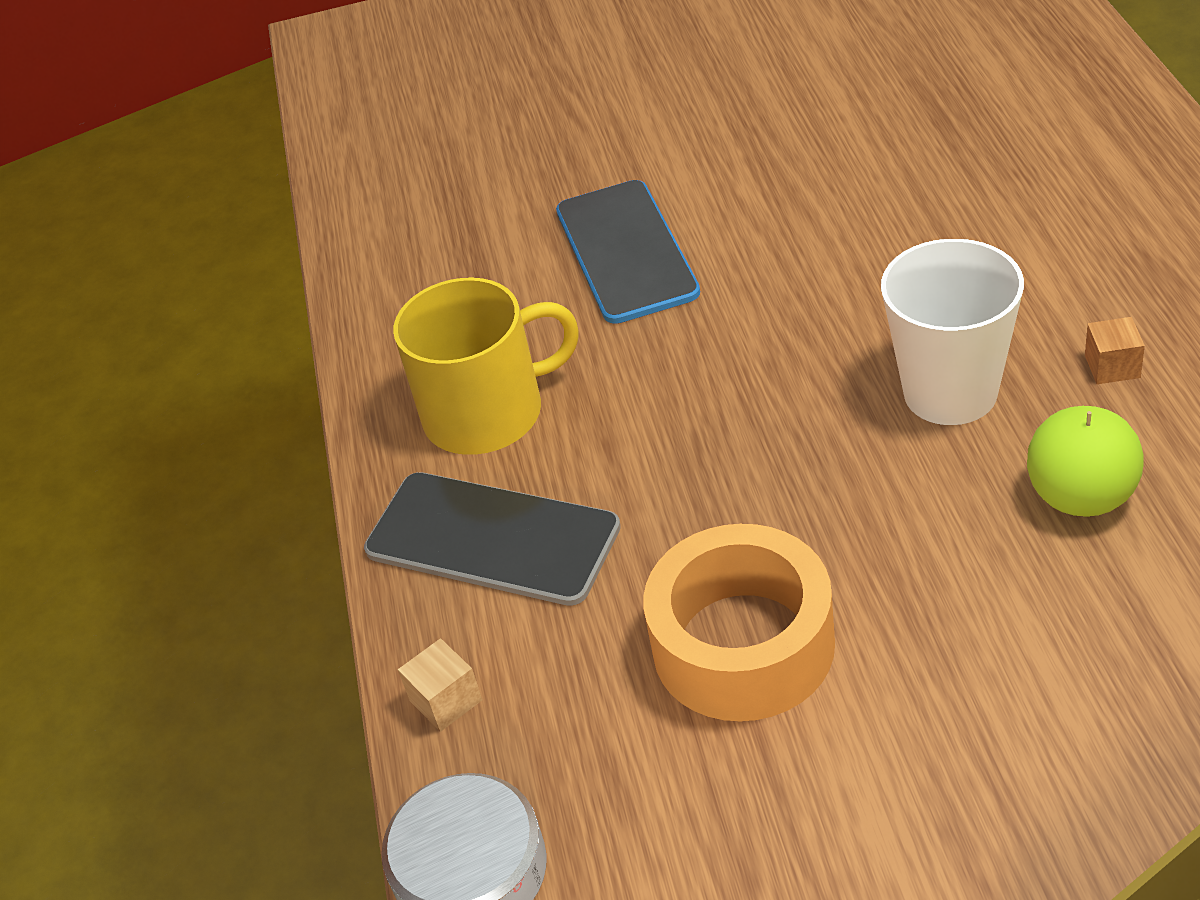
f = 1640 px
Distance from camera: which is greater, pixel (1066, 694) or the phone seen at (627, 252)?
(A) the phone seen at (627, 252)
(B) pixel (1066, 694)
Answer: (A)
Find the distance between the cup seen at (951, 296) and the camera.
(A) 4545 mm
(B) 2217 mm
(C) 9317 mm
(D) 1082 mm
Answer: (D)
Tell which is farther away: pixel (322, 469) or the mug seen at (484, 382).
(A) pixel (322, 469)
(B) the mug seen at (484, 382)
Answer: (A)
